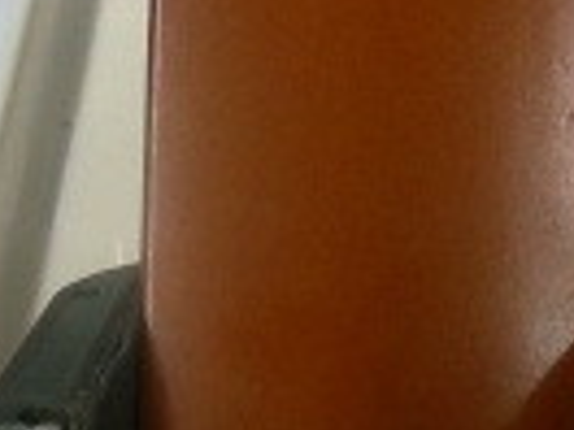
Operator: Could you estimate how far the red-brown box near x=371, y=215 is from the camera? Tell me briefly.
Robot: Seen from the camera, the red-brown box near x=371, y=215 lies at a depth of 0.085 meters.
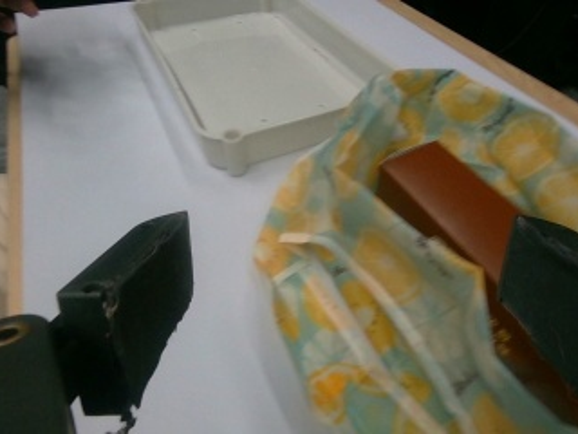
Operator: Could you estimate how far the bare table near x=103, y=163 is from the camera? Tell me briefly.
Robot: Seen from the camera, the bare table near x=103, y=163 lies at a depth of 0.344 meters.
